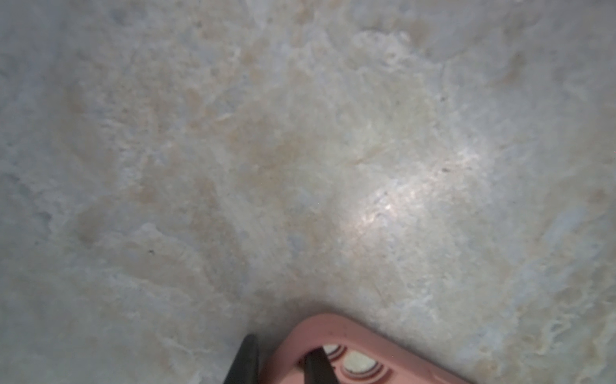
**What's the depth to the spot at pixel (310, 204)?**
approx. 8.0 cm

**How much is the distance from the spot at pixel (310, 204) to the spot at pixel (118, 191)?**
approx. 5.6 cm

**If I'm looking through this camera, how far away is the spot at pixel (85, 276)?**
approx. 7.7 cm

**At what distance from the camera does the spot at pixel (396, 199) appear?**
approx. 8.3 cm

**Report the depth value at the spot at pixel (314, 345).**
approx. 8.3 cm

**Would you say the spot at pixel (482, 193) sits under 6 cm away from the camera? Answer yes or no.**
no

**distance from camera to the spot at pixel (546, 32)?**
approx. 7.4 cm

